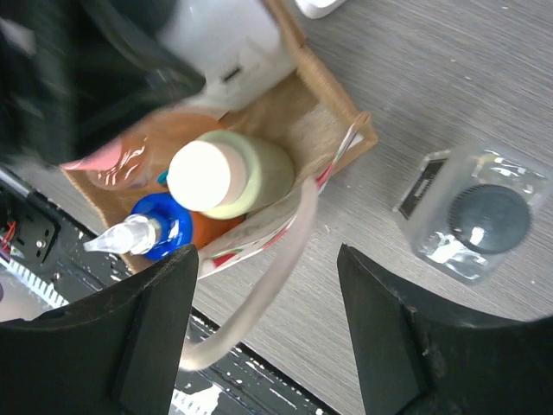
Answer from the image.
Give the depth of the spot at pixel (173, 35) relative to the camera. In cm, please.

Depth: 14.1 centimeters.

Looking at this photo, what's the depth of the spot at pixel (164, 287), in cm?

I'd say 10.8 centimeters.

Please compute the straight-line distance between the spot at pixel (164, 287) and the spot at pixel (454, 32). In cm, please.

I get 34.8 centimeters.

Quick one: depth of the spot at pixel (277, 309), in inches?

Approximately 15.5 inches.

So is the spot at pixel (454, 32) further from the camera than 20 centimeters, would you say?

yep

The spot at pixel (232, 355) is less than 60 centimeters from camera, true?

yep

